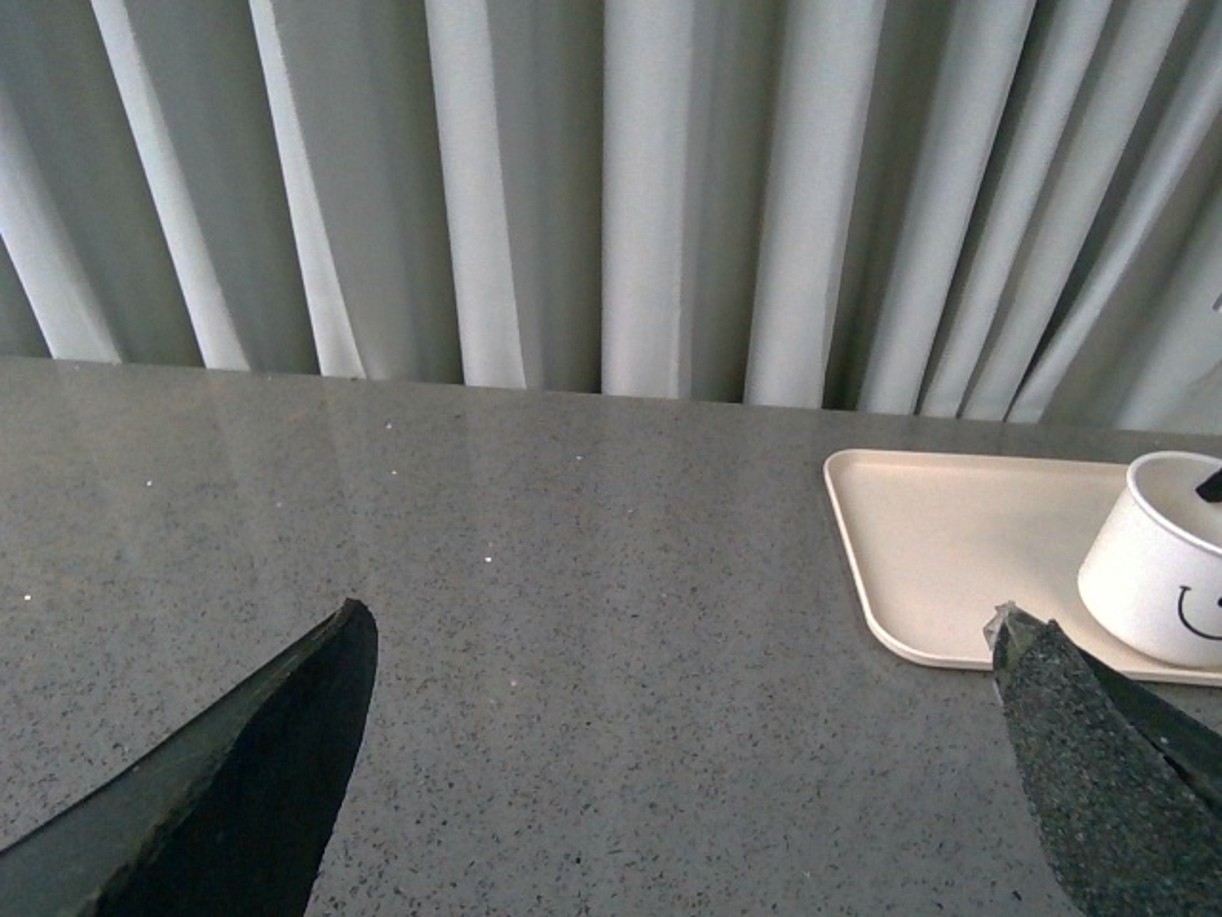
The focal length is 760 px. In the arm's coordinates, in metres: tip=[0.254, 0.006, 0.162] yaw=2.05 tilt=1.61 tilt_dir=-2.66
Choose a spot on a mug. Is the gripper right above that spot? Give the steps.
Mug: pixel (1165, 562)
Where the gripper would land: below the picture
Gap right in the picture ≈ 0.288 m
Gap up in the picture ≈ 0.246 m
Picture right, in the arm's axes = (cos(yaw), sin(yaw)) = (cos(2.05), sin(2.05)) = (-0.461, 0.887)
Picture up, in the arm's axes = (-sin(yaw), cos(yaw)) = (-0.887, -0.461)
Move = gap right * picture right + gap up * picture up = 0.288 * (-0.461, 0.887) + 0.246 * (-0.887, -0.461) = (-0.351, 0.142) m
Target = tip + move = (0.254, 0.006) + (-0.351, 0.142) = (-0.097, 0.148) m
Length of the move = sqrt((-0.351)^2 + 0.142^2) = 0.379 m
Lined up (within 0.02 m)? 0.379 >= 0.02, so no
